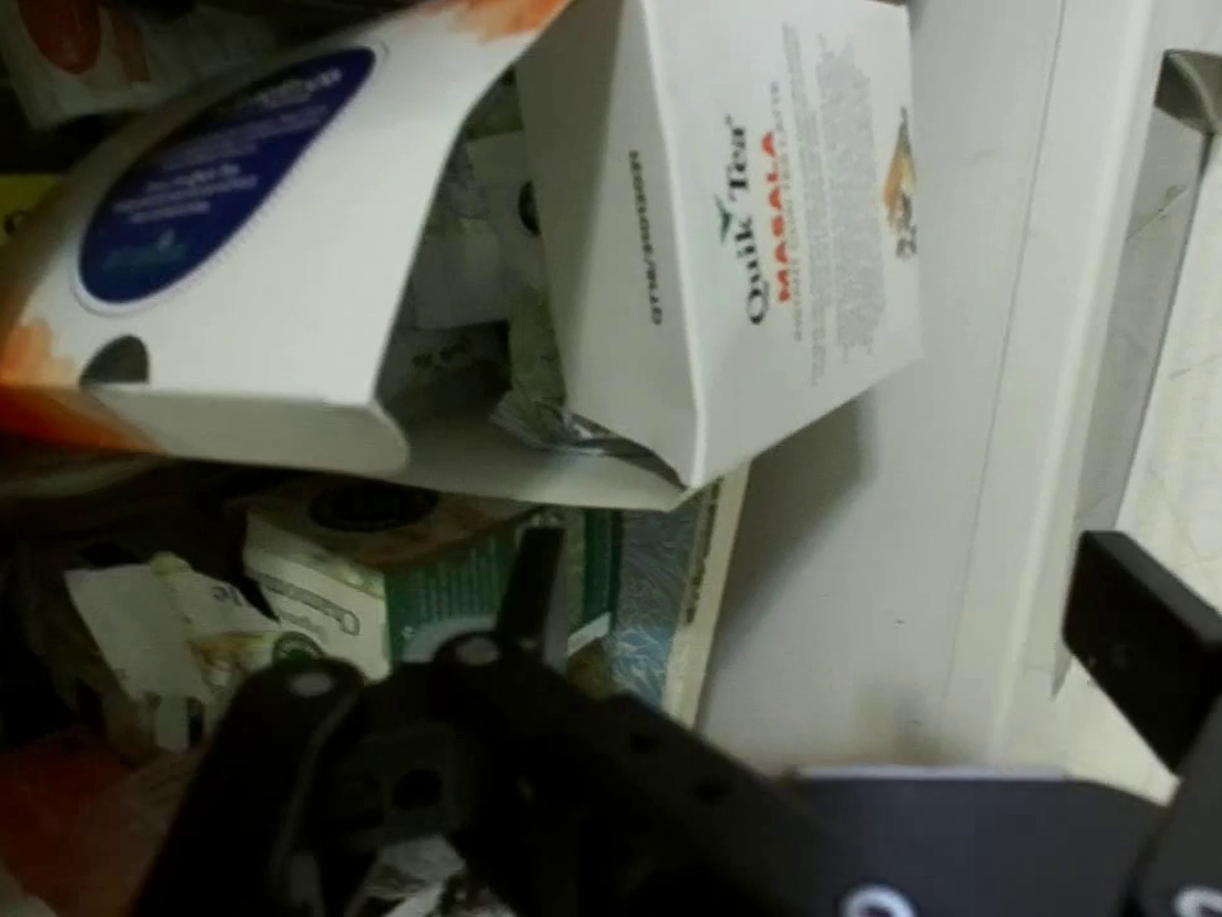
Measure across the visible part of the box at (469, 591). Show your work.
True size ≈ 13.3 cm
Endpoints: (244, 563), (613, 610)
Apparent size = √((613 − 244)² + (610 − 563)²) = 372 px
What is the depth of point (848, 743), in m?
0.44
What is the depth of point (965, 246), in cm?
35.2
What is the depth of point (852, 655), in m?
0.43
